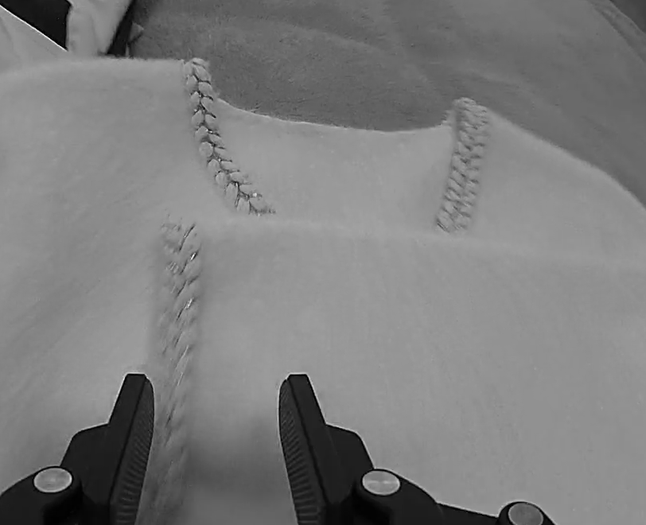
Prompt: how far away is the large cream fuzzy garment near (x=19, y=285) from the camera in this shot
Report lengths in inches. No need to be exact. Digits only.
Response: 6

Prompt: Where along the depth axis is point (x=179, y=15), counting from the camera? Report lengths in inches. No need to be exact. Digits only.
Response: 12

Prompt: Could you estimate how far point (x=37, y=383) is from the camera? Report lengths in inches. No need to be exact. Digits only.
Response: 6

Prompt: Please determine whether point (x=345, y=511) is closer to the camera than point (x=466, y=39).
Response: Yes

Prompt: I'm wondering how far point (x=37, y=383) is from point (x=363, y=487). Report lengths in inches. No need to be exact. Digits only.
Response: 5

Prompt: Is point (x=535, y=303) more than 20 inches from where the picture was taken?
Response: No

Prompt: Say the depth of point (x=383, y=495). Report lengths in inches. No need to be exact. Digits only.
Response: 3

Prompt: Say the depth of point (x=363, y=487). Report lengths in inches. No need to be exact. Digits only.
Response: 3

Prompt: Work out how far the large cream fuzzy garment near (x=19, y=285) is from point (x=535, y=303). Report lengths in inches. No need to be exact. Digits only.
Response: 9

